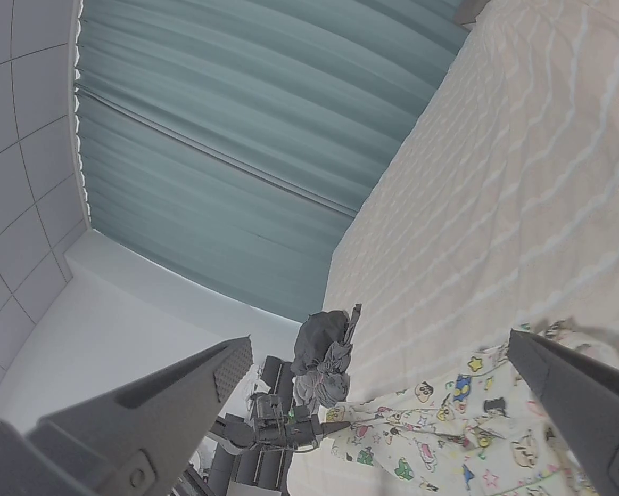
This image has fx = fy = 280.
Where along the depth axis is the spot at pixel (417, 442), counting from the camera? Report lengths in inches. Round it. Roughly 16 in from the viewpoint.
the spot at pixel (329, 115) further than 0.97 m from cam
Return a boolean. True
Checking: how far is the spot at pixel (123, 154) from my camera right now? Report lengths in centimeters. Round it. Somewhere near 203 cm.
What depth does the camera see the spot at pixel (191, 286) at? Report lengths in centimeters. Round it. Roughly 285 cm.
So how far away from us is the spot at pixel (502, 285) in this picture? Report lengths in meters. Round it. It's about 0.37 m away.
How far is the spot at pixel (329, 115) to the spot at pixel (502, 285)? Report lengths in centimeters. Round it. I get 145 cm.
